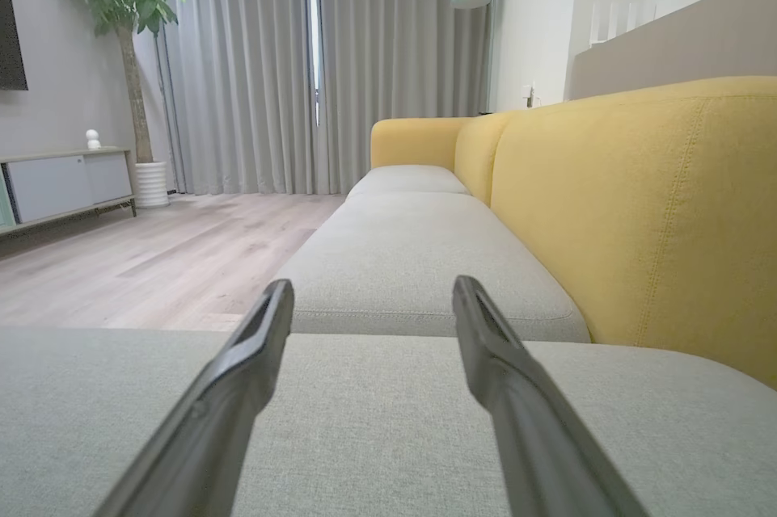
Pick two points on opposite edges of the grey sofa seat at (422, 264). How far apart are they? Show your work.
True size ≈ 50.9 cm
Edge pixels: (289, 260), (544, 268)
Apparent size = √((544 − 289)² + (268 − 260)²) = 255 px
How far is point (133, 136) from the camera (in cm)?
325.9
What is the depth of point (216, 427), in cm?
6.8
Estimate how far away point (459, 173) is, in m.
2.324
